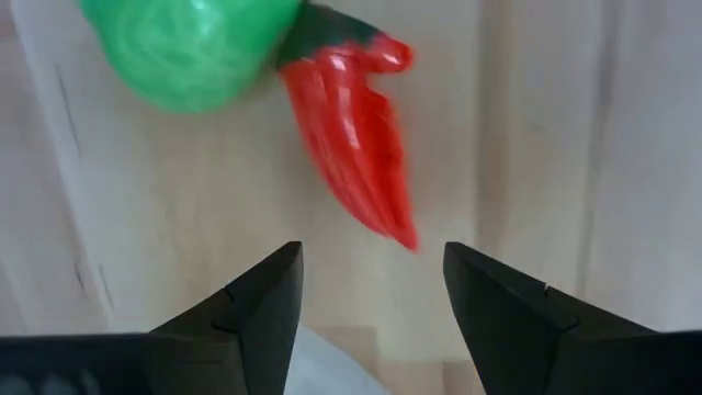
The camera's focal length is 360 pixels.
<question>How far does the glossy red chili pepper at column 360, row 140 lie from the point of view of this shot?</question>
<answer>Close to 11.8 cm.</answer>
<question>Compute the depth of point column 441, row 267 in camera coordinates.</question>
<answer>Estimated at 15.4 cm.</answer>
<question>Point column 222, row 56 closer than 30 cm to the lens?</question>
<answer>Yep</answer>
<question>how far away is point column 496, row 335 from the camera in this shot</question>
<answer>Depth: 7.9 cm.</answer>
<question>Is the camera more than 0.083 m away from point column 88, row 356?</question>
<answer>Nope</answer>
